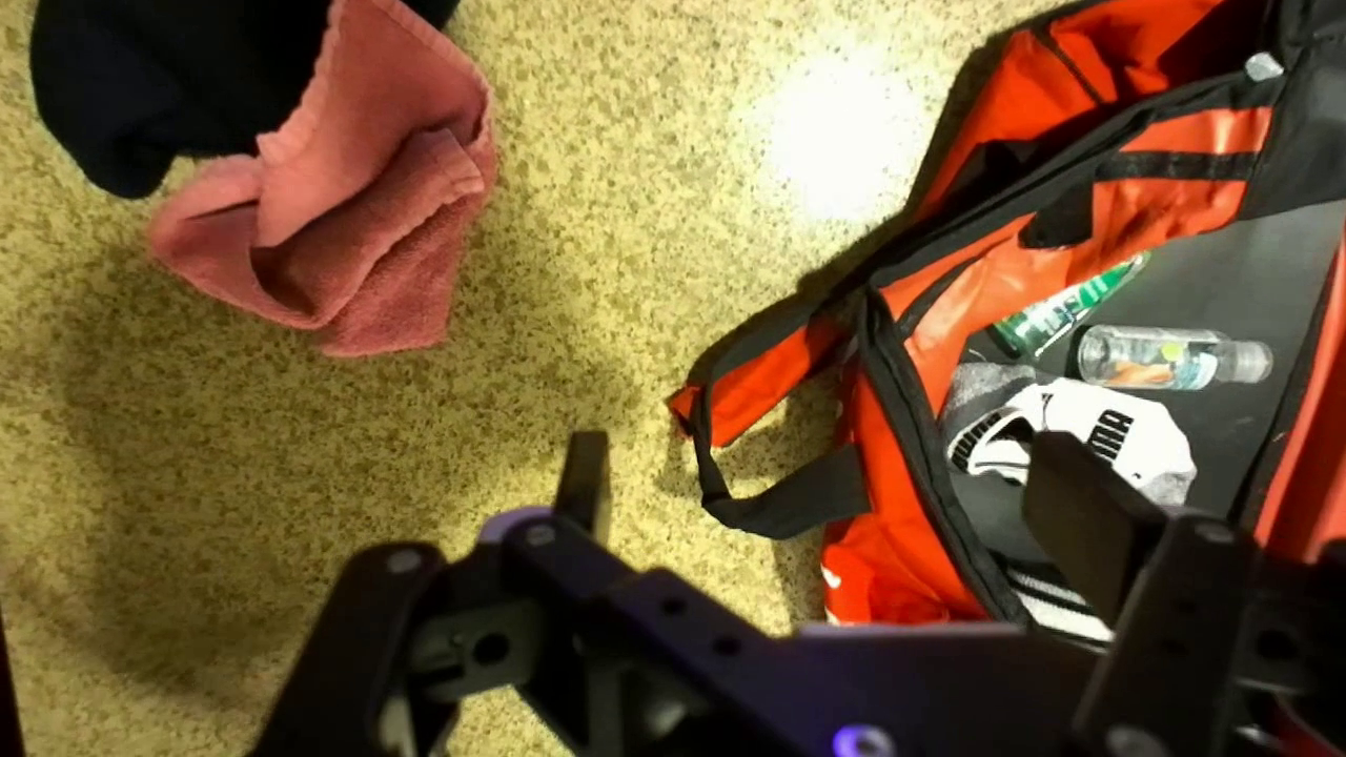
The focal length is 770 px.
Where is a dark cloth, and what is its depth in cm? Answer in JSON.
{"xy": [170, 77], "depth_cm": 34.9}
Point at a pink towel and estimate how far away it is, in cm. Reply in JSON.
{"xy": [310, 229], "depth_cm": 38.3}
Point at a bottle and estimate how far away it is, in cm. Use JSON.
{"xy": [1133, 355], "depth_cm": 43.2}
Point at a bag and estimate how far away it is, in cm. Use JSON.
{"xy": [1151, 143], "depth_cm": 36.5}
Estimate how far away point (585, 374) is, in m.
0.456
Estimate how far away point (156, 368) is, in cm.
44.3
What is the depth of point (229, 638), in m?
0.483
